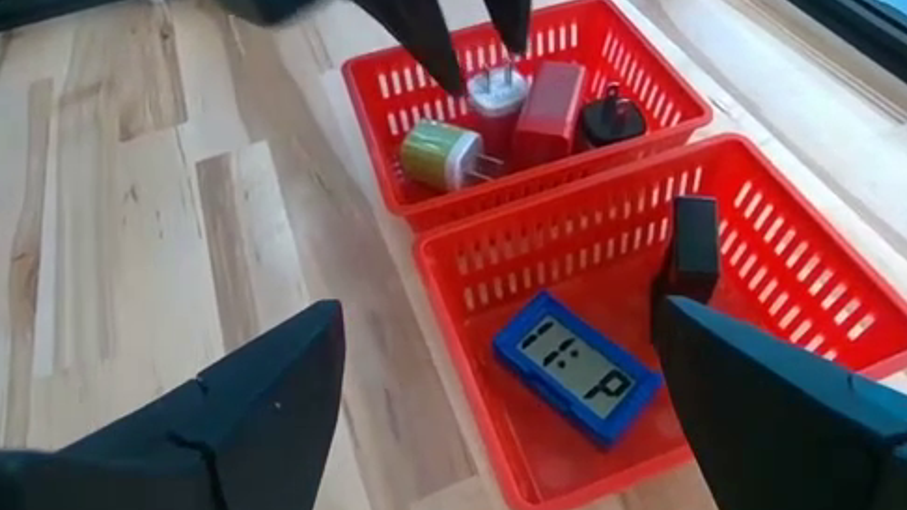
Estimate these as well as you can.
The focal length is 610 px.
- How far to the left or right of where the gripper is pointing is the small display @ (581, 361) in mm?
= right by 41
- Quick check: fingertips to the small display @ (581, 361), along the approach axis, how far in mm? Digits only.
= 115
- Looking at the wrist camera feed, what's the up/down separation between the small display @ (581, 361) and the gripper's pointing line in mm?
= down by 88
